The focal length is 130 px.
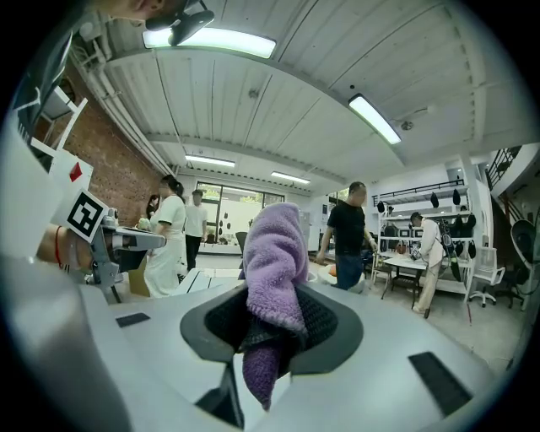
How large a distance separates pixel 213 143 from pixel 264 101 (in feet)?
4.90

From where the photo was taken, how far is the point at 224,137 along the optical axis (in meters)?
2.35

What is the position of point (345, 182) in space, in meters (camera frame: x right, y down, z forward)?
(2.434, -1.145, 3.872)

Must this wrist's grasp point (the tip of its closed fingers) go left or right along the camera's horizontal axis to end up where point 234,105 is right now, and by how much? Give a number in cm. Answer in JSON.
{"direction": "left", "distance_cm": 61.1}

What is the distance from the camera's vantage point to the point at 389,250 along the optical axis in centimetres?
244.3

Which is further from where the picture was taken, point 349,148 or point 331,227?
point 349,148

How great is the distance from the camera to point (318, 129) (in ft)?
6.50

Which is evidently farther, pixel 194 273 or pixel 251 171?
pixel 251 171

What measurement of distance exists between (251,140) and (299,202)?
10.587 ft

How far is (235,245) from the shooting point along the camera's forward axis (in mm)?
4550

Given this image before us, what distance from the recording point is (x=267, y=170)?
3.94m

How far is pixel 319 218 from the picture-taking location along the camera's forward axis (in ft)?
17.64

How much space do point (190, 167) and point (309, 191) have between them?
15.481 feet

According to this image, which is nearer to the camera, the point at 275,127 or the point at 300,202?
the point at 275,127

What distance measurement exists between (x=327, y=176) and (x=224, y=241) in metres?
4.12

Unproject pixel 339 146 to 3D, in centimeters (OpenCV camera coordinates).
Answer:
(141.6, -150.0, 233.0)

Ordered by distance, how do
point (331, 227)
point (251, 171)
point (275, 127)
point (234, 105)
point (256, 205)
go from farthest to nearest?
point (256, 205)
point (251, 171)
point (275, 127)
point (234, 105)
point (331, 227)

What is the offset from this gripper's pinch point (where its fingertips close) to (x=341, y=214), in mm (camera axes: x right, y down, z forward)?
(732, -73, 1153)

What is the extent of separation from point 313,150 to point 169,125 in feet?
10.35

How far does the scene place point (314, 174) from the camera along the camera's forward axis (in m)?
3.47

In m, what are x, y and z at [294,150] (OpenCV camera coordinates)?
(0.485, -1.538, 2.743)

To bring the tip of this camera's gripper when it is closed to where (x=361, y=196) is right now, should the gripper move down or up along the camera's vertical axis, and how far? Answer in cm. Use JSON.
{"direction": "up", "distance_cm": 27.2}

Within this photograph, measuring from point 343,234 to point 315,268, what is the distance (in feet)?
8.66

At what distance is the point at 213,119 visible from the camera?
1.84 m

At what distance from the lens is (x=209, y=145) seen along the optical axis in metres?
2.40

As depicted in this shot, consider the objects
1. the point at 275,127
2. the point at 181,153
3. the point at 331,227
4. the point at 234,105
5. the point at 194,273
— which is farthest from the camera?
the point at 181,153

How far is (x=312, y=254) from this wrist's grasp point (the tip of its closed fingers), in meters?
5.25
